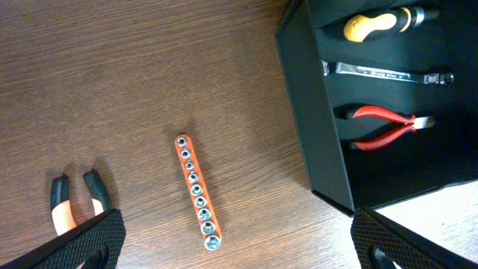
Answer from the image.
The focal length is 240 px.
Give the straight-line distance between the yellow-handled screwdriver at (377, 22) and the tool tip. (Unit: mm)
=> Around 253 mm, I'd say.
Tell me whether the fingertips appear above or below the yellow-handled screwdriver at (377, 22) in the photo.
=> The fingertips appear below the yellow-handled screwdriver at (377, 22) in the photo.
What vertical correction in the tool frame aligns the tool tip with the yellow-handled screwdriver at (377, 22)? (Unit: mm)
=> Move 68 mm up.
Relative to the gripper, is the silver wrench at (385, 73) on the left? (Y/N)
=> N.
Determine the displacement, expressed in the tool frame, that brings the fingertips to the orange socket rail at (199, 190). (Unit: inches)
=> Shift 1.6 in left, 3.4 in down and 4.9 in forward.
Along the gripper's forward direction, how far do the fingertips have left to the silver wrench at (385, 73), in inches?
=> 8.0 in from the fingertips.
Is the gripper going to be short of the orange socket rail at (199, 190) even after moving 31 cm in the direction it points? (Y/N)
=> N.
